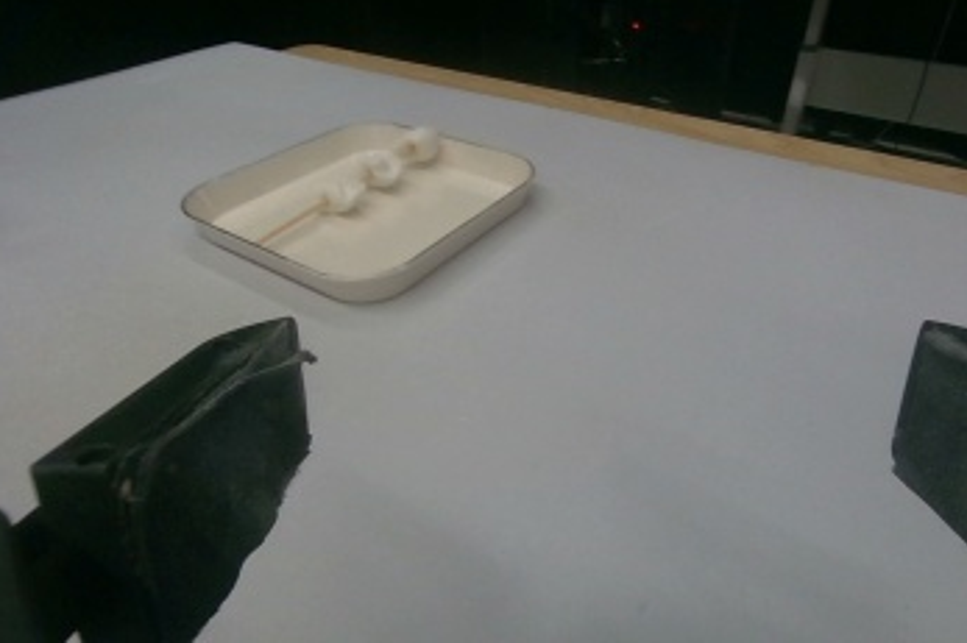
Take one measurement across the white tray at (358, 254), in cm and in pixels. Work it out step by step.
Real size ≈ 15.6 cm
Edge pixels: (250, 258), (509, 154)
Apparent size = √((509 − 250)² + (258 − 154)²) = 279 px
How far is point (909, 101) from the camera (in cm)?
150.0
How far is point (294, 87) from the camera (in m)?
0.52
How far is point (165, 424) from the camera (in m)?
0.06
